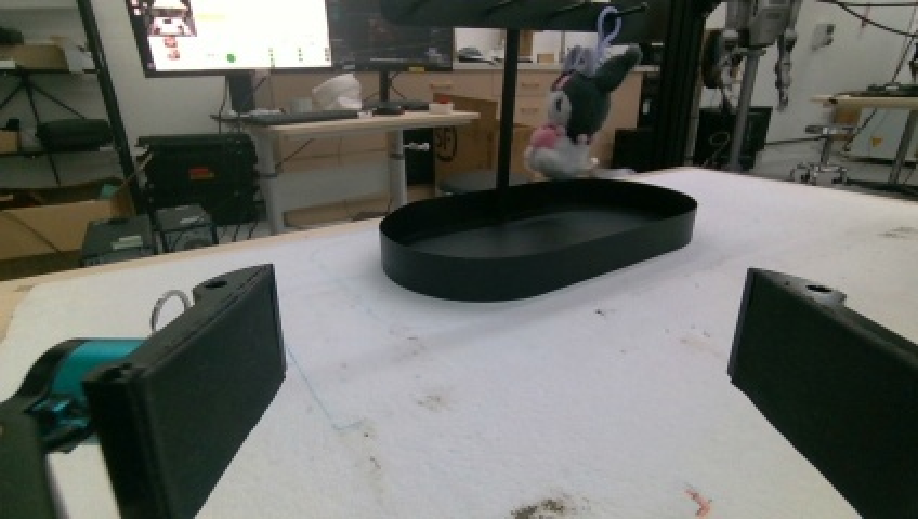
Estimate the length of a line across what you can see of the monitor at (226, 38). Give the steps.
Real span ≈ 57.2 cm
Edges: (137, 38), (328, 38)
Span in the image = 328 − 137 = 191 px
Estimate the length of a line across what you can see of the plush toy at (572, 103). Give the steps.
Real span ≈ 5.4 cm
Edges: (551, 94), (605, 117)
Span in the image = √((605 − 551)² + (117 − 94)²) = 59 px
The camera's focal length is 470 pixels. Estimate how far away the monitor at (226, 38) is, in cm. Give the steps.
Distance = focal length × real span / span in the image = 470 × 57.2 / 191 = 140.8 cm
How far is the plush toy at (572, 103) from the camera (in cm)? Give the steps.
Distance = focal length × real span / span in the image = 470 × 5.4 / 59 = 43.0 cm
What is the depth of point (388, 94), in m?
1.991
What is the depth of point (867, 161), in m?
3.977
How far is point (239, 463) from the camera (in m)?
0.177
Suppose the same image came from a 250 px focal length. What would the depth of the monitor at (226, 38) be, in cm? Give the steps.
Distance = focal length × real span / span in the image = 250 × 57.2 / 191 = 74.9 cm
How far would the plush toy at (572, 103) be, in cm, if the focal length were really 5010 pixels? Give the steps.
Distance = focal length × real span / span in the image = 5010 × 5.4 / 59 = 458.5 cm
